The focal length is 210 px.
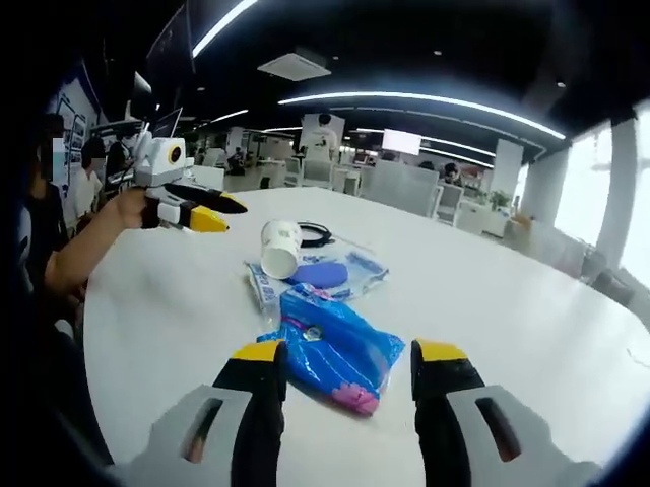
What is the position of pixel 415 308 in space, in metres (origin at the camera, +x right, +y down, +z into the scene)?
(0.110, 0.095, 0.312)

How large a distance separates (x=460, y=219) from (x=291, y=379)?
10.164 feet

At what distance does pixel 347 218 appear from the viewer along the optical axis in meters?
0.716

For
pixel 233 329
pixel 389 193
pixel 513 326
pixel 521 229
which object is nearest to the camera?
pixel 233 329

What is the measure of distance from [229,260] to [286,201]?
0.521 metres

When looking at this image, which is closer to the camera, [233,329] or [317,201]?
[233,329]

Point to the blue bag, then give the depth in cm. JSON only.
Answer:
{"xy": [334, 349], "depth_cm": 18.2}

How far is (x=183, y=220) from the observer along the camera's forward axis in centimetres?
19.4

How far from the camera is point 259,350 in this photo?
8.5 centimetres

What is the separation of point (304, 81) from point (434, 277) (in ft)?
16.307

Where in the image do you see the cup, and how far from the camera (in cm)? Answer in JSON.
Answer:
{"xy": [279, 248], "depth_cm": 28.2}

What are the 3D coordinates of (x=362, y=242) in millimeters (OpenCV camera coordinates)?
(43, -11, 529)

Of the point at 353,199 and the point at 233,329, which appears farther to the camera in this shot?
the point at 353,199

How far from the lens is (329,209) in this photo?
792 mm

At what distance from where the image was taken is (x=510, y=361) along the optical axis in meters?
0.205

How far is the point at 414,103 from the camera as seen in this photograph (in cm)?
405.0

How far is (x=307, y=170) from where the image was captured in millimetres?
3067

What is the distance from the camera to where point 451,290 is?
37.5 cm

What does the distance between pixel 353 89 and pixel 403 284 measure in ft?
15.911
